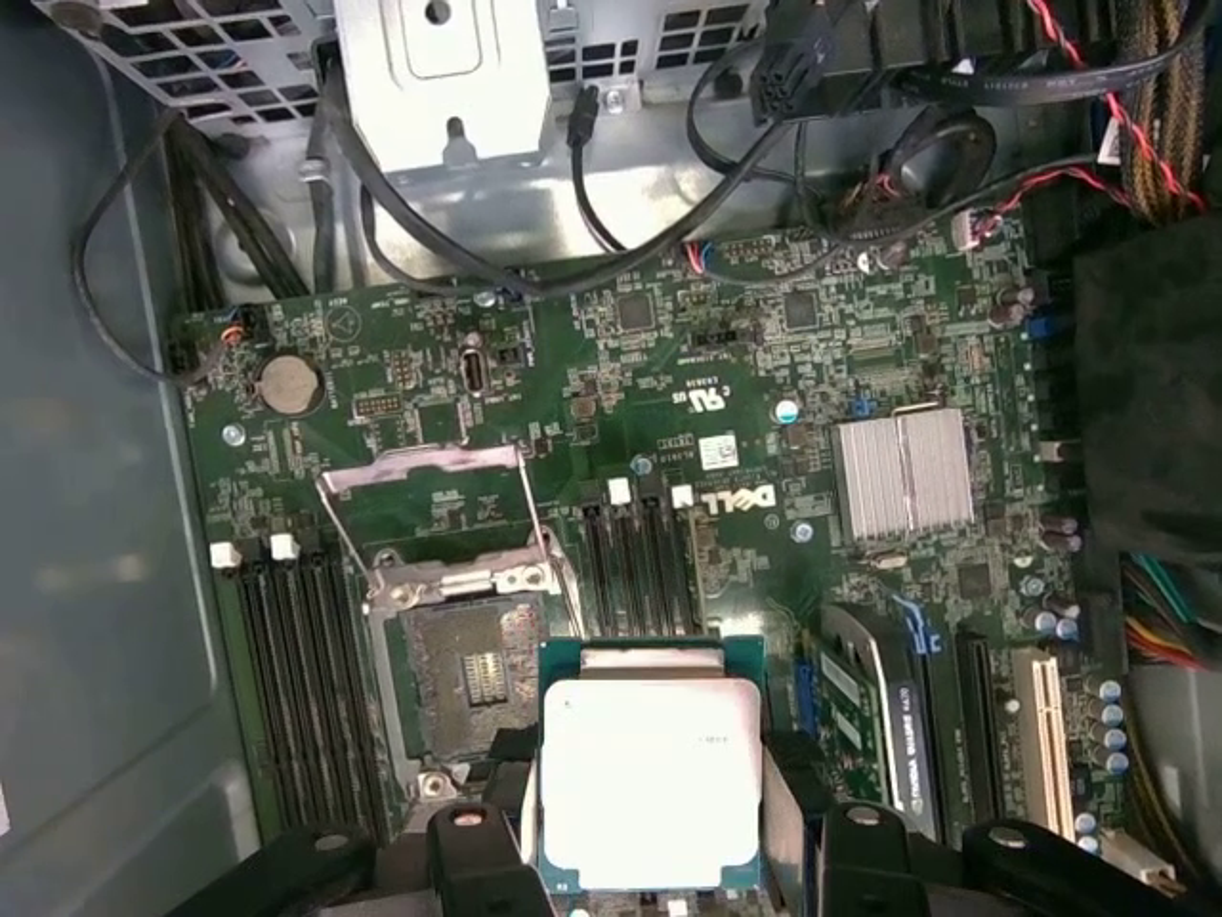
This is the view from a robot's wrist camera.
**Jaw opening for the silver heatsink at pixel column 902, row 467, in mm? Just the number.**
47

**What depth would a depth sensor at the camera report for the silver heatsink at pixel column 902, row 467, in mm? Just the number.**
267

